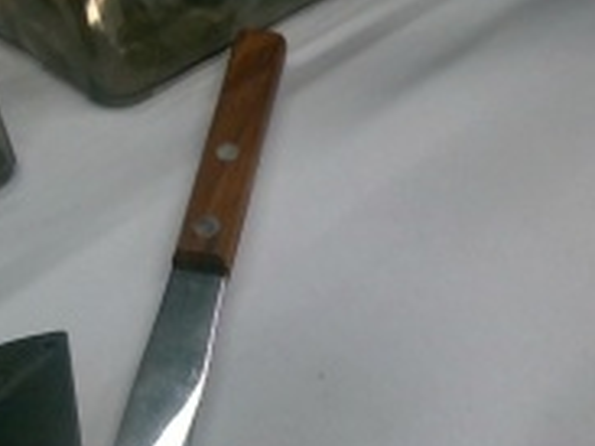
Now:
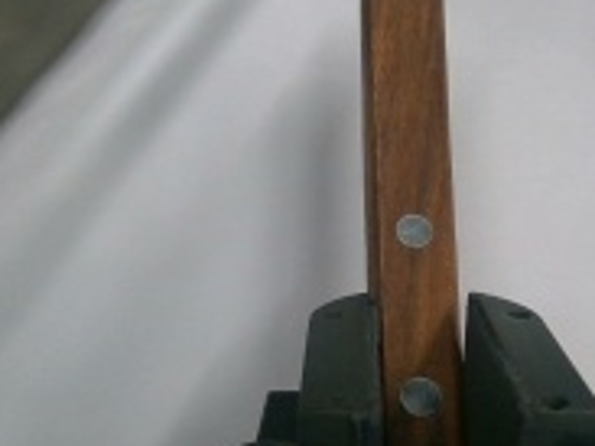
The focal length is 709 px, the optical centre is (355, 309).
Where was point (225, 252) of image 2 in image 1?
[337, 163]
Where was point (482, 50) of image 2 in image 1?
[570, 91]
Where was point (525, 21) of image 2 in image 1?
out of view
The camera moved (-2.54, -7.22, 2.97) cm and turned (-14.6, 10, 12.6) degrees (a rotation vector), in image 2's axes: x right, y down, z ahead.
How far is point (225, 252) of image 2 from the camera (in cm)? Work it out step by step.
In image 1: (337, 163)
Lens distortion: small
Without the rotation = (337, 163) rotated by (14.6, -10, -12.6) degrees = (147, -23)
Shift in y = -23 - 252 = -275 px
Pixels from centre = -23 - 309 = -332 px
Depth = (focal length * move down - pixels from centre * move ahead) / shift = (709 * (-7.22) - (-332) * 2.97) / (-275) = (-5118.98 - (-986.04)) / (-275) = -4132.94 / (-275) = 15.0 cm
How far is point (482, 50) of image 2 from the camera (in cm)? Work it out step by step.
In image 1: (570, 91)
Lens distortion: small
Without the rotation = (570, 91) rotated by (14.6, -10, -12.6) degrees = (381, -150)
Shift in y = -150 - 50 = -200 px
Pixels from centre = -150 - 309 = -459 px
Depth = (focal length * move down - pixels from centre * move ahead) / shift = (709 * (-7.22) - (-459) * 2.97) / (-200) = (-5118.98 - (-1363.23)) / (-200) = -3755.75 / (-200) = 18.8 cm
